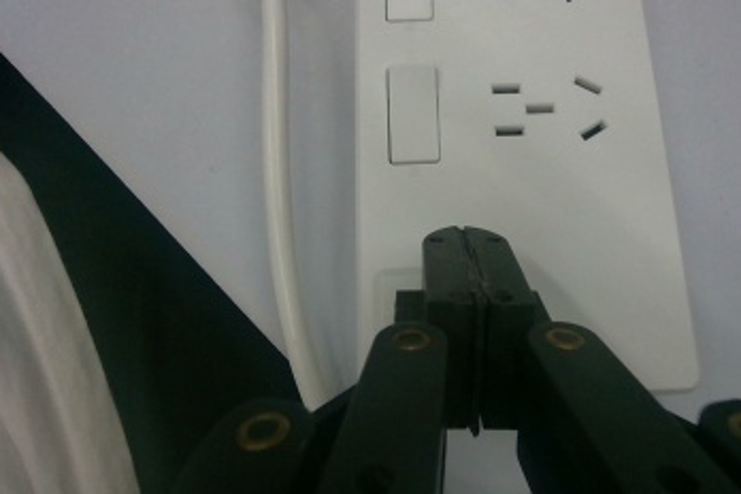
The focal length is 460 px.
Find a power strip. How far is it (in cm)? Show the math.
Location: (524, 196)
Edges: (356, 187), (669, 187)
Size in the image = 669 - 356 = 313 px
Physical size: about 8.5 cm
Depth = focal length * physical size / size in the image = 460 * 8.5 / 313 = 12.5 cm
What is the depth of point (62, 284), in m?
0.145
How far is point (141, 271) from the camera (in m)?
0.146
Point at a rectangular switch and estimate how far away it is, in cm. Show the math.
Location: (414, 116)
Edges: (388, 114), (437, 114)
Size in the image = 437 - 388 = 49 px
Physical size: about 1.4 cm
Depth = focal length * physical size / size in the image = 460 * 1.4 / 49 = 13.1 cm
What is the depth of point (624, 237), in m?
0.122
